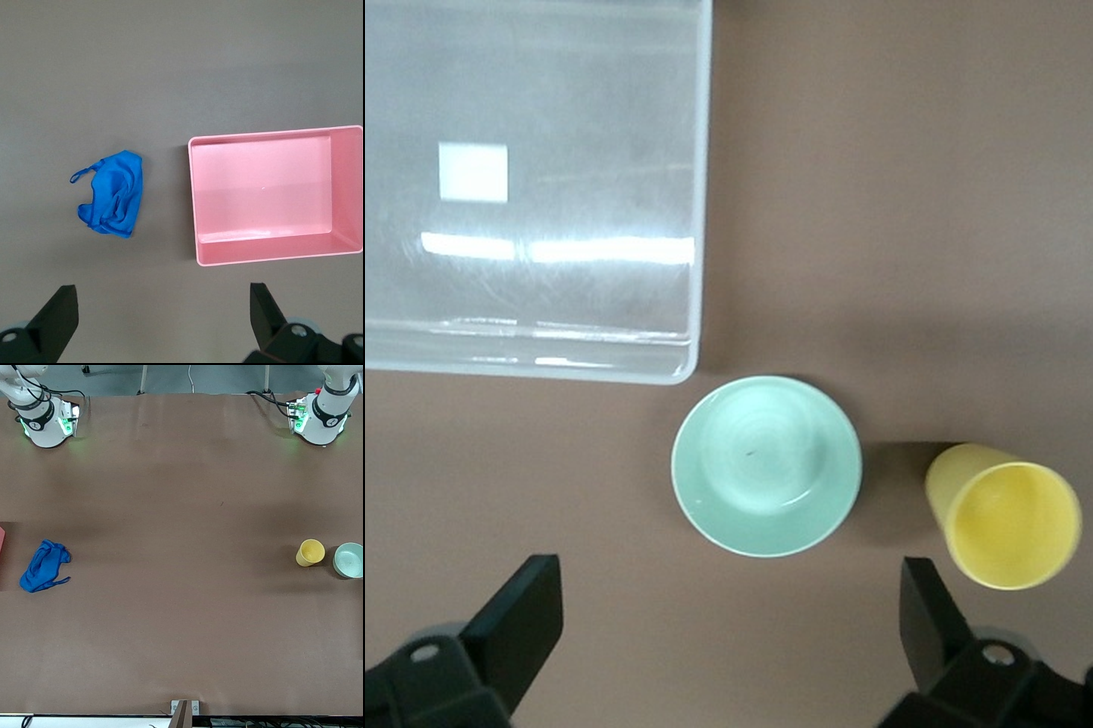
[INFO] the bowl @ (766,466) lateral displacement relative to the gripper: 9 mm to the right
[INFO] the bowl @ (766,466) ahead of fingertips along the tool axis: 251 mm
